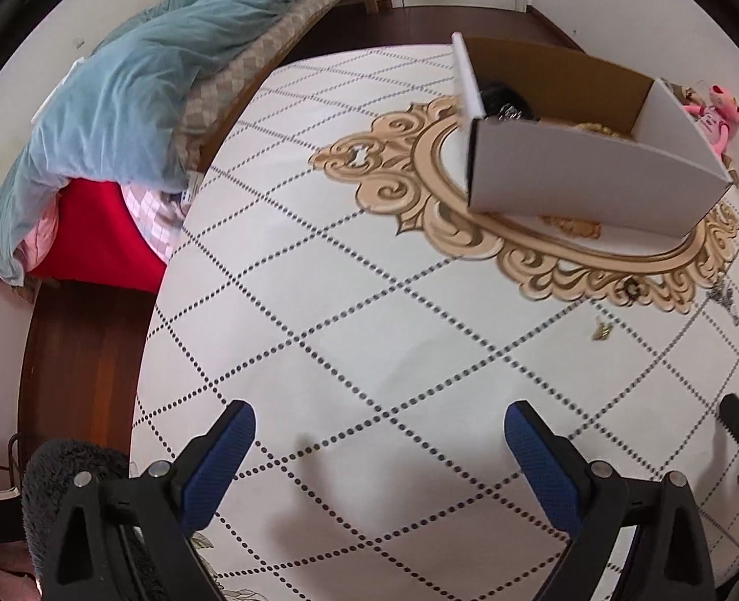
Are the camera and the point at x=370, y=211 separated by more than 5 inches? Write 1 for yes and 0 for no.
1

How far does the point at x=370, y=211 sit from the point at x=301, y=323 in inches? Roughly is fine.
3 inches

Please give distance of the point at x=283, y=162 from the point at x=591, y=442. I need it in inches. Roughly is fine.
11 inches

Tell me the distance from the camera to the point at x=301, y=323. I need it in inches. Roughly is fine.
7 inches

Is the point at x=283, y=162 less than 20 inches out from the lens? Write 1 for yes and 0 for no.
1

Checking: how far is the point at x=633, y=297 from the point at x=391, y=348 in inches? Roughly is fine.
6 inches

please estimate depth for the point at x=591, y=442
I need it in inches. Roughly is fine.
5 inches

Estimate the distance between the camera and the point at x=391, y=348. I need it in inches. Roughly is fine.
6 inches

